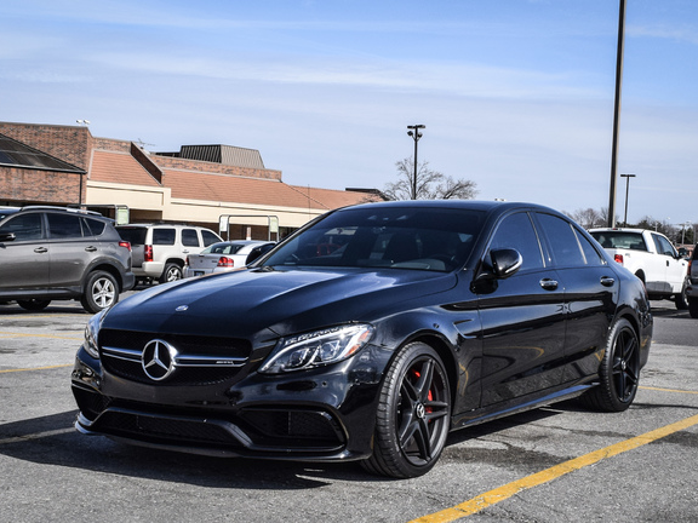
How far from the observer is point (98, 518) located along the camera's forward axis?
13.4 ft

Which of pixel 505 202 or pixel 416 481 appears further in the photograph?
pixel 505 202

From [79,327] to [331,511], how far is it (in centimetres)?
997

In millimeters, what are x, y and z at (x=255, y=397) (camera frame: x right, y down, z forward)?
(-449, 652, 4503)

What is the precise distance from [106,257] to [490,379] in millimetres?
12252

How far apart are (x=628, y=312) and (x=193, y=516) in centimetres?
441

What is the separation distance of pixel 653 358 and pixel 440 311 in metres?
6.48

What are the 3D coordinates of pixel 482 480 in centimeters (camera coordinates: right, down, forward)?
(70, 115, 494)

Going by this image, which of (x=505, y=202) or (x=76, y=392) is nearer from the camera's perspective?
(x=76, y=392)

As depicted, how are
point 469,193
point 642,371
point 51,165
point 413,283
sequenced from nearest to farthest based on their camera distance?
point 413,283 → point 642,371 → point 51,165 → point 469,193

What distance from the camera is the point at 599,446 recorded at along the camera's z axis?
589cm

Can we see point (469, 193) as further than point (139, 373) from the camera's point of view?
Yes

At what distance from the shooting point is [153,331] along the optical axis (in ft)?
15.7

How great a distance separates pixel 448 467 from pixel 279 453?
1.14m

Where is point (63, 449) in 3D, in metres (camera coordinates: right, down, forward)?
(-1.65, 1.09, 5.44)

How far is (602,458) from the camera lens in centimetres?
553

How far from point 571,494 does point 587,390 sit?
230 centimetres

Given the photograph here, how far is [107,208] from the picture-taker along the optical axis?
156 ft

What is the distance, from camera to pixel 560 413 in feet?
23.4

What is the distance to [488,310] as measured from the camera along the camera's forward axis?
5.60 m

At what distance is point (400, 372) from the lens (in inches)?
188

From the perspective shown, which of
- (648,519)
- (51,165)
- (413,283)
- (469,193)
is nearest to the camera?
(648,519)

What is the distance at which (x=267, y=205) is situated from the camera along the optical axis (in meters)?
57.7
